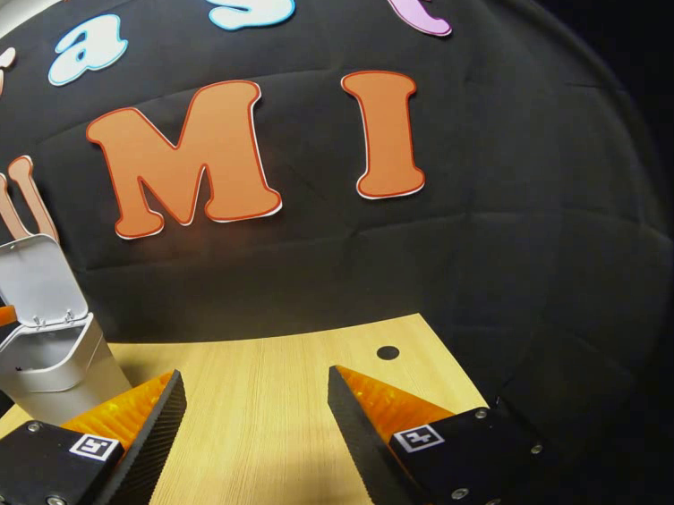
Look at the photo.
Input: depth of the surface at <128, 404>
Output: About 0.081 m
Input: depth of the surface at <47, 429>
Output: About 0.038 m
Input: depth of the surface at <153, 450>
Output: About 0.065 m
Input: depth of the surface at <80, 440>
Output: About 0.042 m
